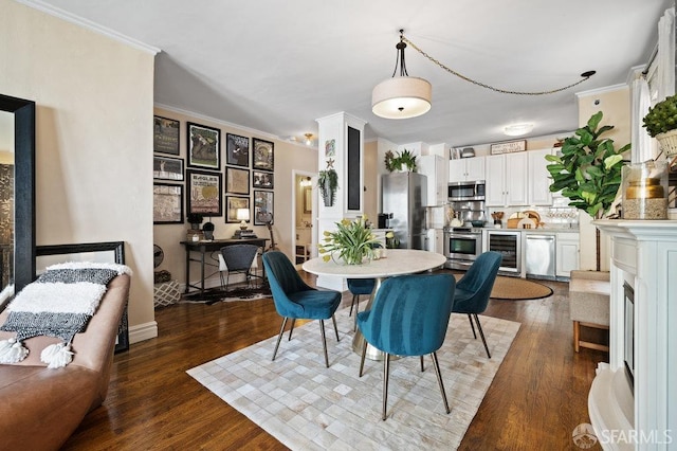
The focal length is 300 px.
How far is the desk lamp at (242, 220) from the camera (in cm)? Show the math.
Edge pixels: (242, 208), (243, 229)
Physical size: about 36.9 cm
Size in the image = sqrt((243 - 242)^2 + (229 - 208)^2) = 21 px
Depth = focal length * physical size / size in the image = 300 * 36.9 / 21 = 527.1 cm
